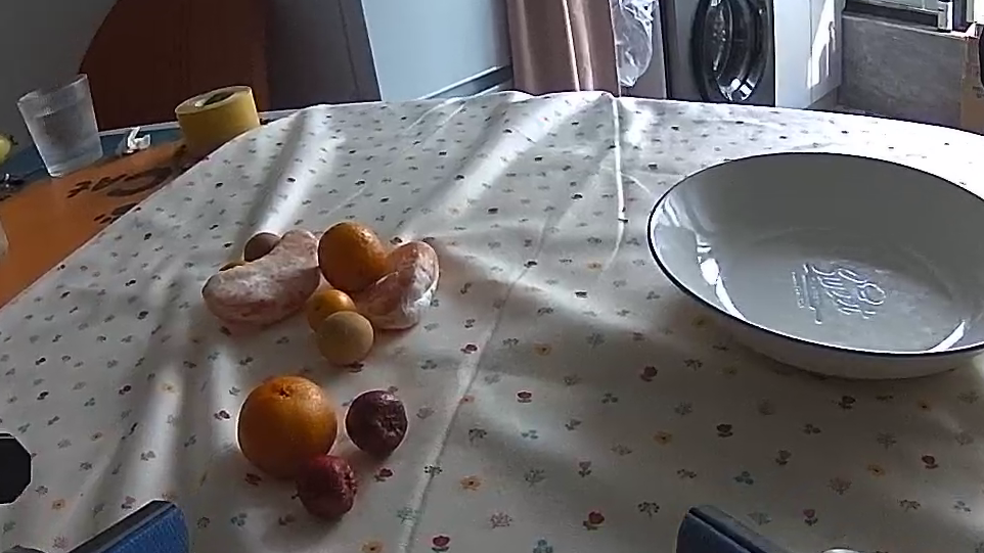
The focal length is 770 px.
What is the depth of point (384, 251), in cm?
42.8
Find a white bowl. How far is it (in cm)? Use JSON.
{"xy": [858, 267], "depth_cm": 36.1}
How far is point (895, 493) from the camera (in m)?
0.242
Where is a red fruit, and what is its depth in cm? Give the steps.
Position in the image: (324, 479)
Endpoints: (326, 455), (326, 519)
Size in pixels = 519 - 455 = 64 px
Physical size: about 2.5 cm
Distance = focal length * physical size / size in pixels = 770 * 2.5 / 64 = 30.1 cm
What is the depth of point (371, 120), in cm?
71.4
